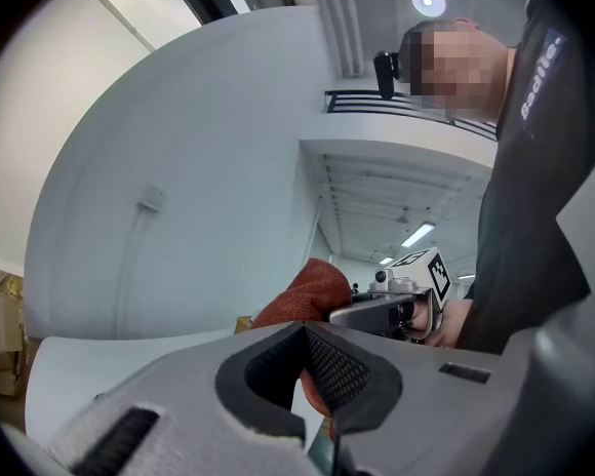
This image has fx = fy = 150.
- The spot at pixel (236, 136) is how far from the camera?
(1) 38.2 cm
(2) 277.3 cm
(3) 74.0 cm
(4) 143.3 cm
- 3
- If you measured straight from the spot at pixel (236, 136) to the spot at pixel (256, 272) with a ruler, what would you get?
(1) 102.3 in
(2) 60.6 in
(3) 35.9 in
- 3
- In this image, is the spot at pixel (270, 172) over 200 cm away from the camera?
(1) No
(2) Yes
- 1
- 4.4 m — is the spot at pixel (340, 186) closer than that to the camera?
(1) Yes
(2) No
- 1
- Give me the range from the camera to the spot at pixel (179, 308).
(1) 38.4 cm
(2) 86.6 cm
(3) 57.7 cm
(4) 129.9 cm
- 3
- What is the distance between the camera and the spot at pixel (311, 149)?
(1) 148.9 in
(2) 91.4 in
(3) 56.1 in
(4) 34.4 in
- 3
